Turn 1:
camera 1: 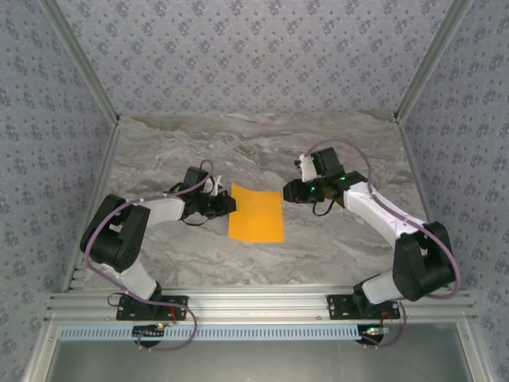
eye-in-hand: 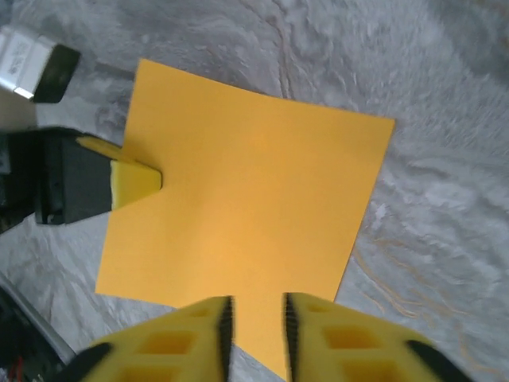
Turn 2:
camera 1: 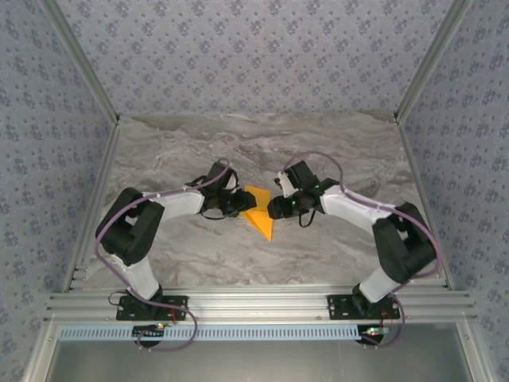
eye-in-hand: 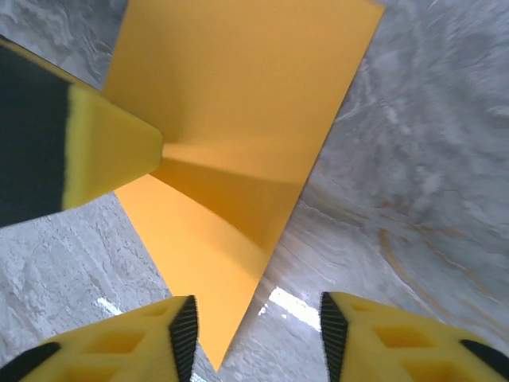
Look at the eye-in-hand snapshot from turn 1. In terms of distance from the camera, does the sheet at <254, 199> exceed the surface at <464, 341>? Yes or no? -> Yes
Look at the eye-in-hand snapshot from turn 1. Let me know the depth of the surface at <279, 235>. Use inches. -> 8.9 in
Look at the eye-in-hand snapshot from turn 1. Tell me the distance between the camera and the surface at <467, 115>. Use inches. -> 6.6 in
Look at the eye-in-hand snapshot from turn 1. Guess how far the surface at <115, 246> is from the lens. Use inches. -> 10.1 in
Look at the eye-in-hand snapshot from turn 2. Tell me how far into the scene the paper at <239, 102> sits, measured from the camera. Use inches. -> 5.5 in
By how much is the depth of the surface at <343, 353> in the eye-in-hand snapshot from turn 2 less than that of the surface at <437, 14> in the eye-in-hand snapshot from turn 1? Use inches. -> 3.9 in
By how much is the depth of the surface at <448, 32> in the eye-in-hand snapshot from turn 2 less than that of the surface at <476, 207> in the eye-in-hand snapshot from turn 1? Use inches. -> 1.8 in
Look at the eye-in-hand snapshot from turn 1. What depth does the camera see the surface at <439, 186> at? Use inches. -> 6.8 in
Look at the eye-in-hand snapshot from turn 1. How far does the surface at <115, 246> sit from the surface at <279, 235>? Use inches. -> 5.4 in
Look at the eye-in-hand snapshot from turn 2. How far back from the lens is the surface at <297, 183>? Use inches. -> 5.6 in
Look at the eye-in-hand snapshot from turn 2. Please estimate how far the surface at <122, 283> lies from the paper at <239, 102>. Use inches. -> 5.3 in
